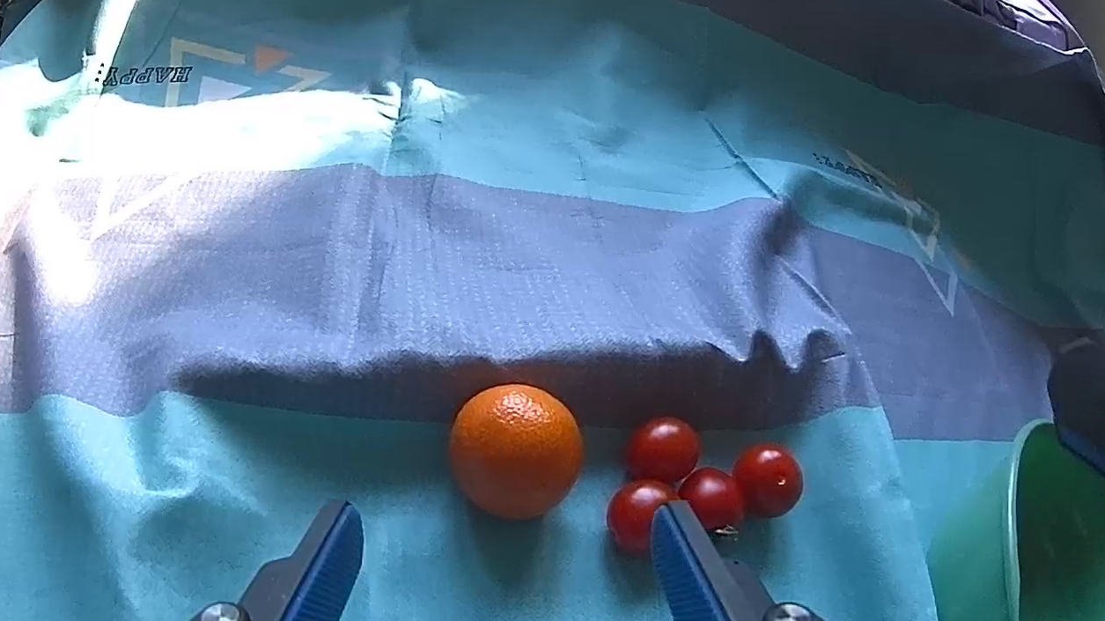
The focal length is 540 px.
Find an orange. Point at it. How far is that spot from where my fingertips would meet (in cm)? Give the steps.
Where the fingertips would meet: pixel (514, 514), depth ≈ 13.1 cm
Orange: pixel (515, 442), depth ≈ 16.6 cm
Ahead = object depth − fingertip depth = 16.6 − 13.1 = 3.5 cm
Right of the fingertips ≈ 0.0 cm
Down from the fingertips ≈ -1.3 cm
Total distance = √(ahead² + right² + down²) = √(3.5² + 0.0² + (-1.3)²) = 3.7 cm
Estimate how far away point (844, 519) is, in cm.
19.3
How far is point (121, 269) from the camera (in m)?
0.21
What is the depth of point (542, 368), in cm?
19.6
